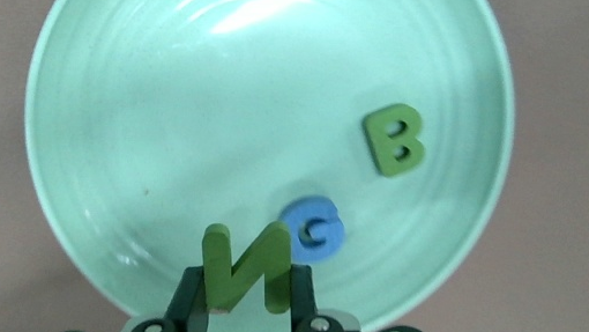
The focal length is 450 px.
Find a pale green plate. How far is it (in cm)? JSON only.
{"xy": [134, 58], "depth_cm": 19.4}
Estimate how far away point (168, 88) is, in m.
0.198
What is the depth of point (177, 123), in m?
0.202
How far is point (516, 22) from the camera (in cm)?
20.5
